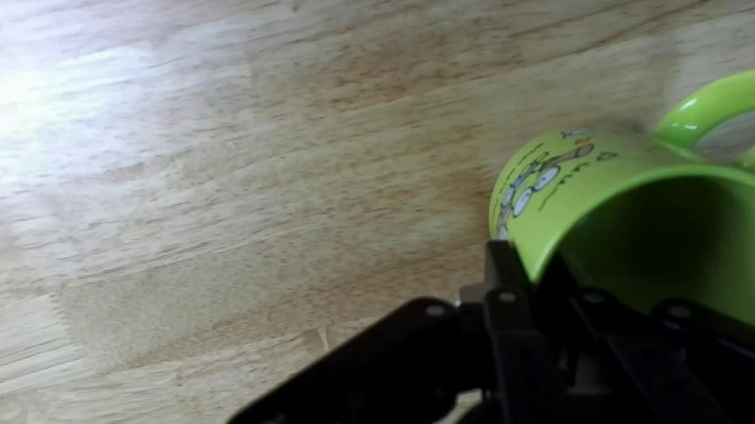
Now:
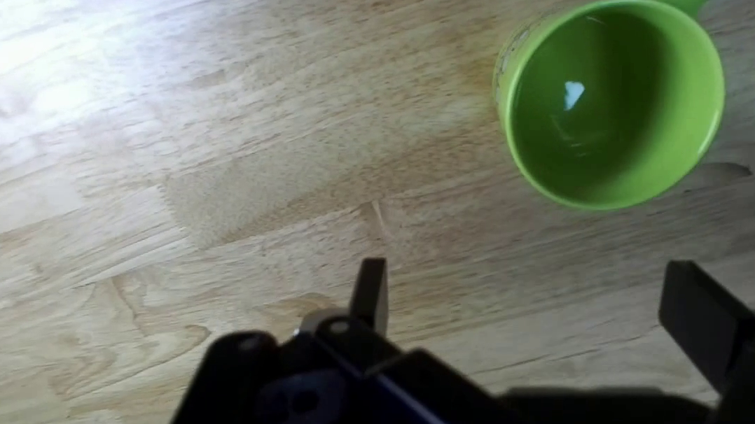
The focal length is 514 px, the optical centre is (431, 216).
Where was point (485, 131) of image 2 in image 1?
[459, 255]
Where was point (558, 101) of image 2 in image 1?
moved
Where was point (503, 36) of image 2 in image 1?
[487, 147]
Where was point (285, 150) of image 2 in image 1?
[213, 262]
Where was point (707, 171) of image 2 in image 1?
hidden
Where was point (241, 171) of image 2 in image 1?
[157, 284]
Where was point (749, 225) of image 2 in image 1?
out of view
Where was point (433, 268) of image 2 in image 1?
hidden
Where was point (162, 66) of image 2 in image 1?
[66, 153]
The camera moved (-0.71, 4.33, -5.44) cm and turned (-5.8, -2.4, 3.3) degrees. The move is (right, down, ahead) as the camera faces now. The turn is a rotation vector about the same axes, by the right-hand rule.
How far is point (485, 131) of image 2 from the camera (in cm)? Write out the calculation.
Same point in image 1: (459, 255)
Lens distortion: small
Corrected for the turn = (459, 255) rotated by (5.8, 2.4, -3.3) degrees = (481, 201)
Shift in y = 201 - 131 = 70 px
Pixels from centre = 201 - 216 = -15 px
Depth = (focal length · move down - pixels from centre · move ahead) / shift = (514 · 4.33 - (-15) · (-5.44)) / 70 = (2225.62 - 81.6) / 70 = 2144.02 / 70 = 30.6 cm
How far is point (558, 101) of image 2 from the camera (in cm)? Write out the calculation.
Same point in image 1: it moved, so can't triangulate
Depth by eye ≈ 29.0 cm
